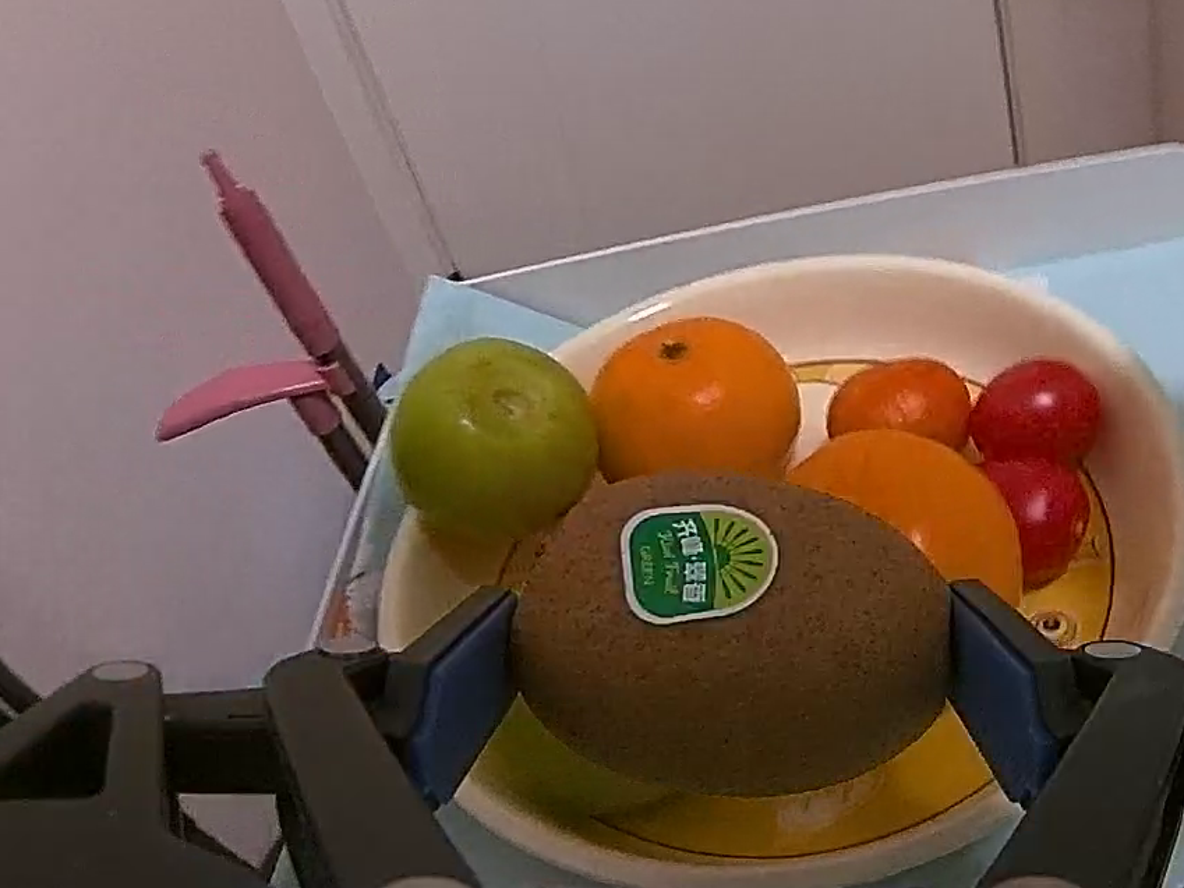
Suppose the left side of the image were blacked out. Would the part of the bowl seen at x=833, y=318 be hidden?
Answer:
no
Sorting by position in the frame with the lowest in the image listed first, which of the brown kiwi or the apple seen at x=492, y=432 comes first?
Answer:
the brown kiwi
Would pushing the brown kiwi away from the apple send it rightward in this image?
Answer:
yes
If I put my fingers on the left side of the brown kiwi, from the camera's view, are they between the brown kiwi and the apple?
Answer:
yes
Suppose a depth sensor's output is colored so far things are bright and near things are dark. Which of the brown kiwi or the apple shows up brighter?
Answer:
the apple
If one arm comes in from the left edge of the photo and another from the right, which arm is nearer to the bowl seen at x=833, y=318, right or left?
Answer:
right
